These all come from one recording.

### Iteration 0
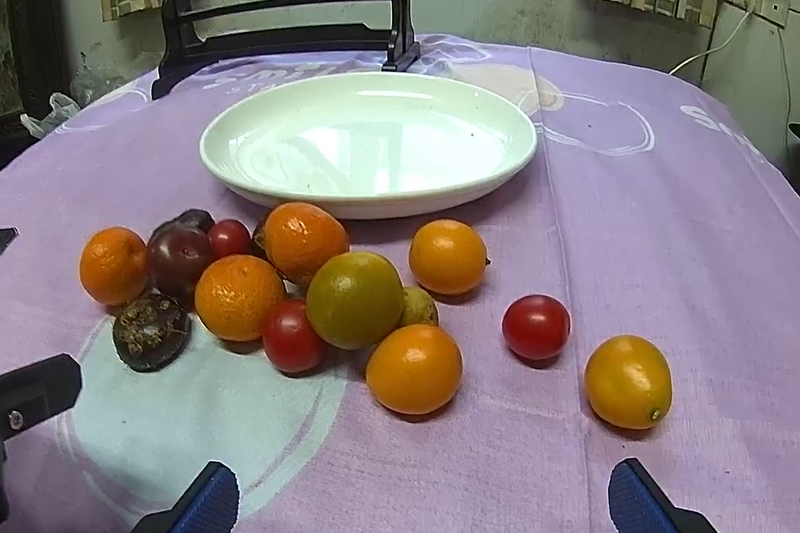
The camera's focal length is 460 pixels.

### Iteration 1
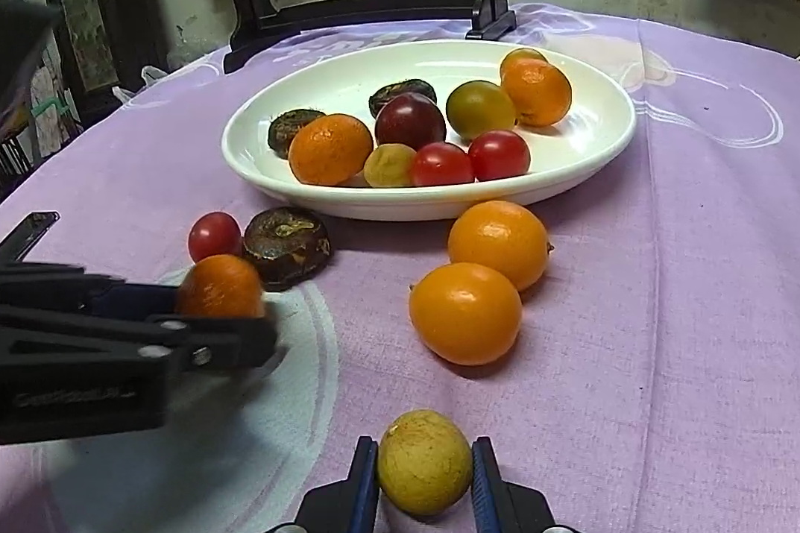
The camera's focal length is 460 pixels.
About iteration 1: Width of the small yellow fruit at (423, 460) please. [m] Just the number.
0.026
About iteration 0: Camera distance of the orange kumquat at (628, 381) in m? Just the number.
0.167
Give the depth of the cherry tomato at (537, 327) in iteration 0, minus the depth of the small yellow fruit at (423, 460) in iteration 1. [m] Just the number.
0.087
